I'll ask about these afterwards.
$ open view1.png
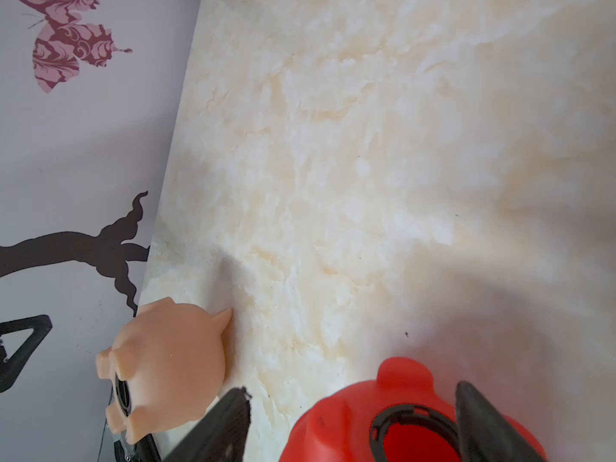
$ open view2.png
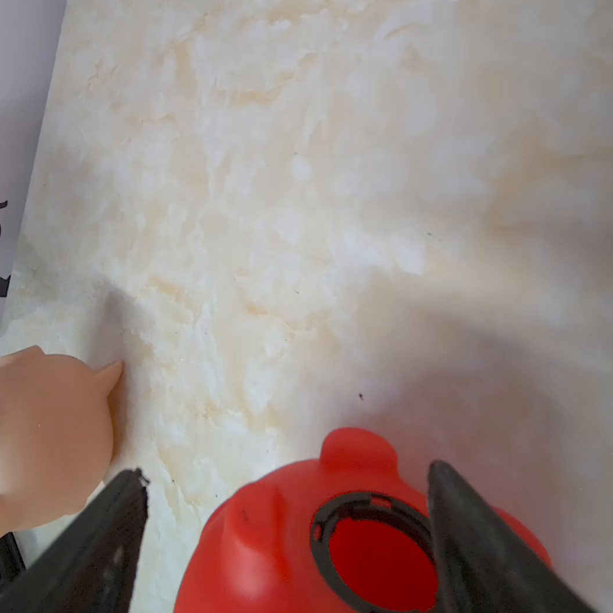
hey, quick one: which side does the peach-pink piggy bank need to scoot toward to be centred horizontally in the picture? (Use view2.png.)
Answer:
right
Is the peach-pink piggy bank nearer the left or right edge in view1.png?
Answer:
left
